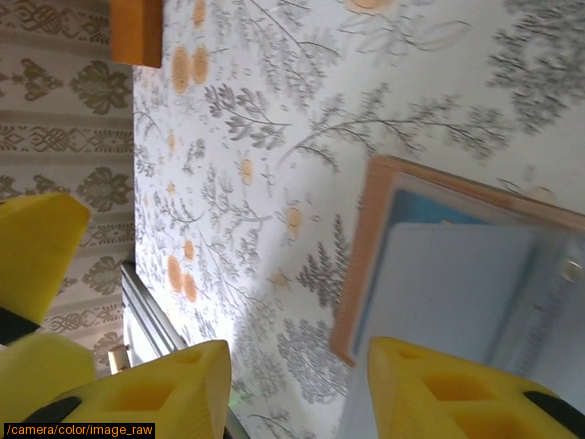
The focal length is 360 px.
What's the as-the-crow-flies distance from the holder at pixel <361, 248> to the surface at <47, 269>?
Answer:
14.2 centimetres
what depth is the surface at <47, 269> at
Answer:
15.5 centimetres
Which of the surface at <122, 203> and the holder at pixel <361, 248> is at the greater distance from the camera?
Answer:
The surface at <122, 203>
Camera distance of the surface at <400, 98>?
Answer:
14.7 centimetres
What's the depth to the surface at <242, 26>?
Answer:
23.1 centimetres
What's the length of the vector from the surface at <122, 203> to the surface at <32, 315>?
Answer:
41.5 centimetres
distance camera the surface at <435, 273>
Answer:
14.3 centimetres
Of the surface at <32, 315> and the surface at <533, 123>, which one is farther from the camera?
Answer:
The surface at <32, 315>
